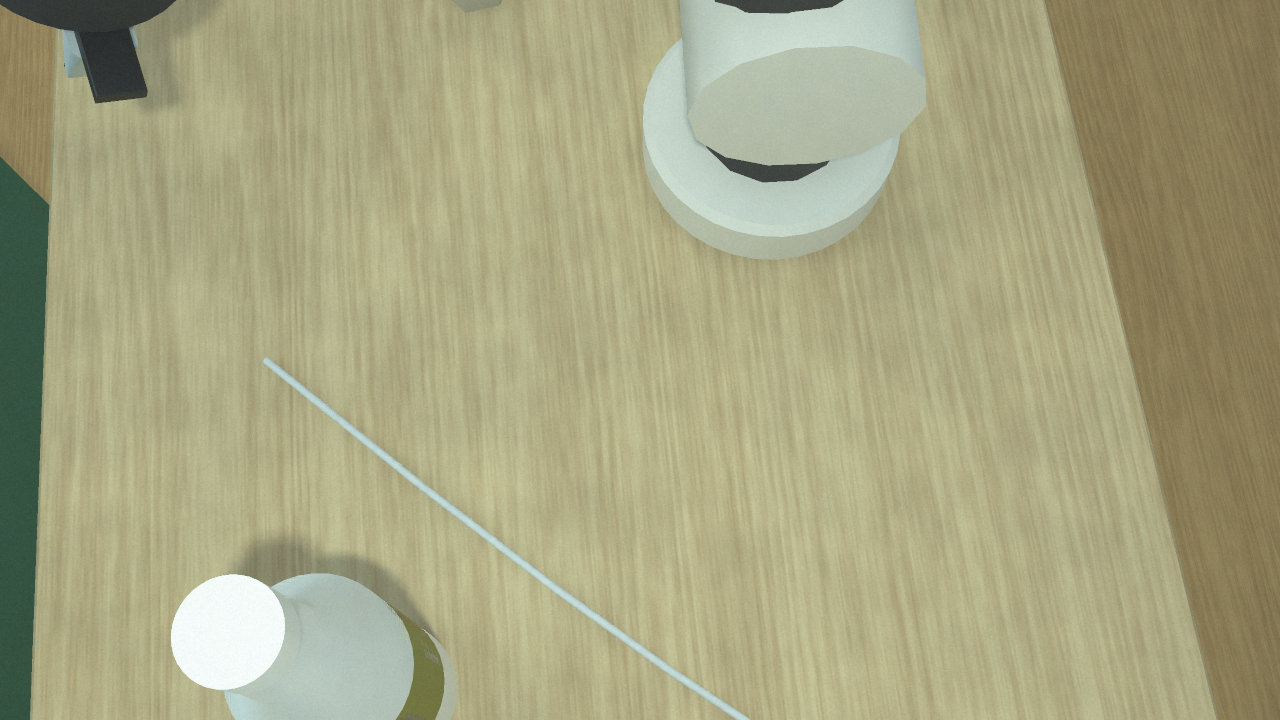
[request] I need to know which is nearer the camera, the bottle at (311,651) or the point at (679,123).
[reply] It looks like the bottle at (311,651) is nearer.
[request] Depth reading at the point at (14,413), in mm?
[reply] The point at (14,413) sits about 1100 millimeters away.
[request] Which is more close to camera, the point at (893,22) or the point at (637,630)?
[reply] The point at (893,22) is closer.
[request] From this vantage point, how far off is the point at (276,599), in mm?
[reply] Depth: 343 millimeters.
[request] Find the depth of the point at (924,508). Use mm.
[reply] 586 millimeters, roughly.
